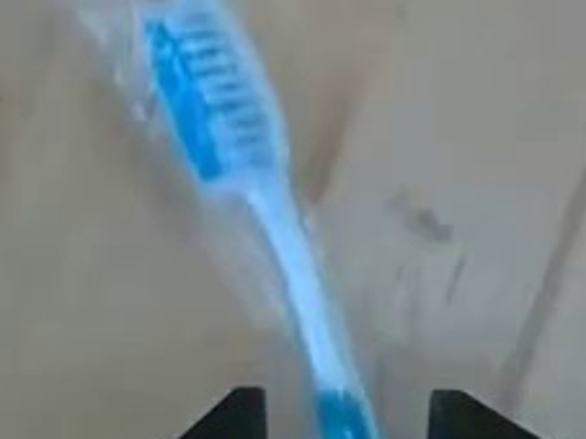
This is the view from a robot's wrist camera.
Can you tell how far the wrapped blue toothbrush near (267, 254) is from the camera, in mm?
approx. 131 mm
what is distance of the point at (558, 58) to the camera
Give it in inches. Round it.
approx. 6 in
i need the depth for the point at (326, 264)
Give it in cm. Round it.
approx. 13 cm
